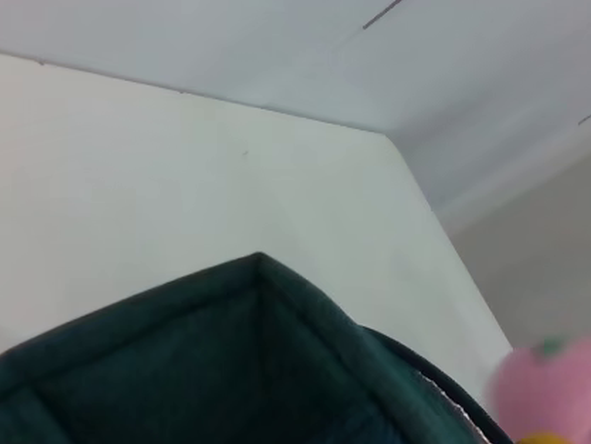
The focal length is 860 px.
Guess how far pixel (116, 281) is from the lens.
a. 126 cm b. 62 cm c. 88 cm d. 43 cm
d. 43 cm
Less than 23 cm from the camera: is that where pixel (85, 43) is?
a. Yes b. No
b. No
Distance from camera to pixel (482, 224): does it exceed 300 cm?
a. No b. Yes
a. No
Which of the two, pixel (139, 281) or pixel (373, 309), is further from the camera?
a. pixel (373, 309) b. pixel (139, 281)
a. pixel (373, 309)
Of pixel (55, 312) and pixel (532, 180), which sits deeper in the scene?
a. pixel (55, 312) b. pixel (532, 180)
b. pixel (532, 180)
distance from pixel (139, 281) to pixel (532, 180)?
a. 855 cm b. 426 cm c. 213 cm d. 106 cm
d. 106 cm
Determine the distance from pixel (85, 43) to pixel (482, 224).
a. 55 cm b. 110 cm c. 77 cm
b. 110 cm
